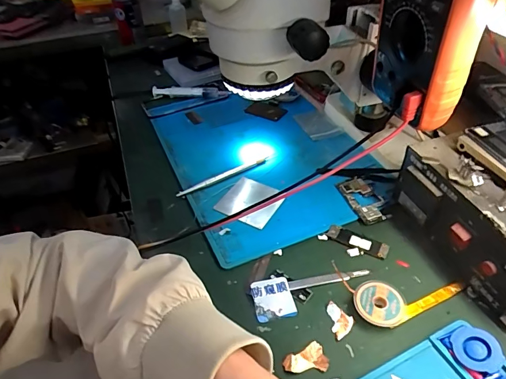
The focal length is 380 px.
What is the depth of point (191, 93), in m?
0.64
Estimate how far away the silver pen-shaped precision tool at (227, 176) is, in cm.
49.7
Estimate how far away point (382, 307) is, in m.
0.35
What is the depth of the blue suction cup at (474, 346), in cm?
31.4
